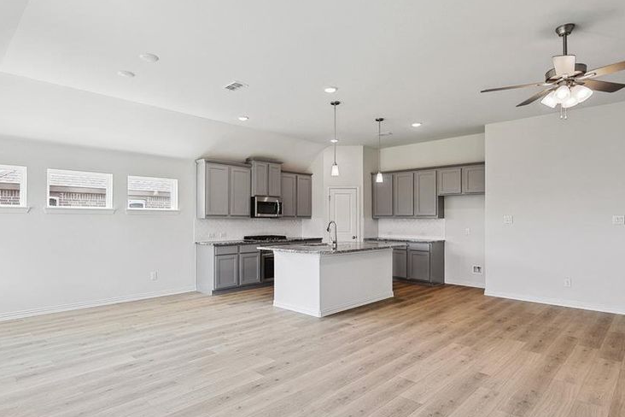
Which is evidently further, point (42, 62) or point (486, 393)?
point (42, 62)

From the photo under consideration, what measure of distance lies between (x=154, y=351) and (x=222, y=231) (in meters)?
3.73

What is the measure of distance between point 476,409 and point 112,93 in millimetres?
5017

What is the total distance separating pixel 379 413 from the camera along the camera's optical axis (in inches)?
97.6

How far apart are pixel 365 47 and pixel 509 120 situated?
3.76 meters

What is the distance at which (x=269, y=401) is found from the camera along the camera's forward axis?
2578mm

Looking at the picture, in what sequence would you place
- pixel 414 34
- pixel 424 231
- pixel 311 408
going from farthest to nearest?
pixel 424 231 → pixel 414 34 → pixel 311 408

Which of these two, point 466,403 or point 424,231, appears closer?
point 466,403

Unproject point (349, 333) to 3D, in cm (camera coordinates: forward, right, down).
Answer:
(419, 42, 143)

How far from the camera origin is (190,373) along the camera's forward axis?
3004 millimetres

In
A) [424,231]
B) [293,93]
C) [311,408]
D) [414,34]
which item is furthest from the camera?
[424,231]

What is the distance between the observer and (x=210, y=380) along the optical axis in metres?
2.89

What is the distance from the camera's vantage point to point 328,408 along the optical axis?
2.51m

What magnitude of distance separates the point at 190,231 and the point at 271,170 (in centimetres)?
209

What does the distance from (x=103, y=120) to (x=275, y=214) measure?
3.65 meters

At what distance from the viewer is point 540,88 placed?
185 inches

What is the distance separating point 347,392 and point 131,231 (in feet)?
14.9

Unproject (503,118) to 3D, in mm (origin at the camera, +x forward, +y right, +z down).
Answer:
(6109, 2974, -1400)

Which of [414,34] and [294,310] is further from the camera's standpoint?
[294,310]

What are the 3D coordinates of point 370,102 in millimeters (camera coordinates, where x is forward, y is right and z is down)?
(5206, 786, -1436)

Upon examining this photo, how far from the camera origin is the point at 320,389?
9.17ft

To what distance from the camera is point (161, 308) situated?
527 centimetres

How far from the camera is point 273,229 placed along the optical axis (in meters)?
8.08
